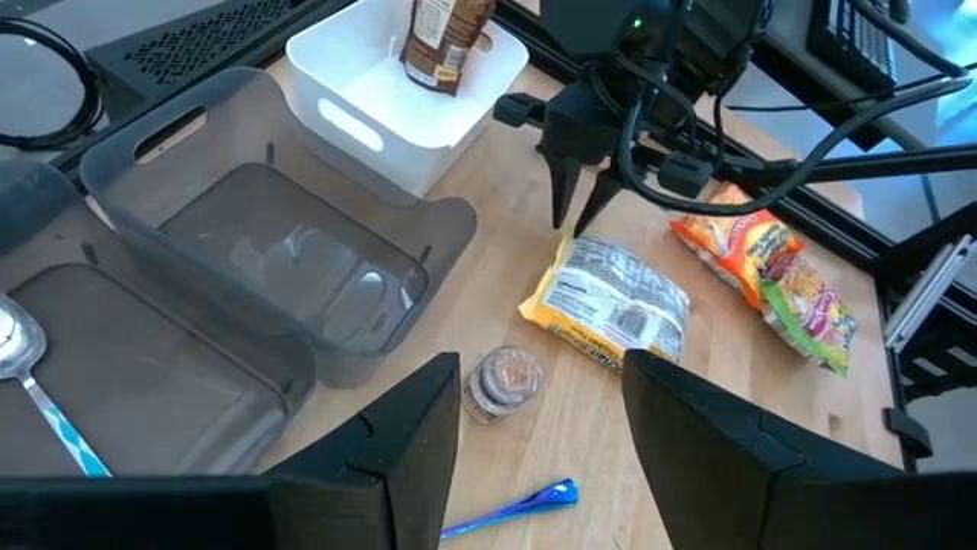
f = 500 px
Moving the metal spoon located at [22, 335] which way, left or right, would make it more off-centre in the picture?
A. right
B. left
B

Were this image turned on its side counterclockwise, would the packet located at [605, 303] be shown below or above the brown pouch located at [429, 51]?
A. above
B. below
A

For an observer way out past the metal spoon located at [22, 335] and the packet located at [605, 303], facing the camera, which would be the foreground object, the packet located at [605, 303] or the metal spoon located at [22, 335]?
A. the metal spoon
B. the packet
B

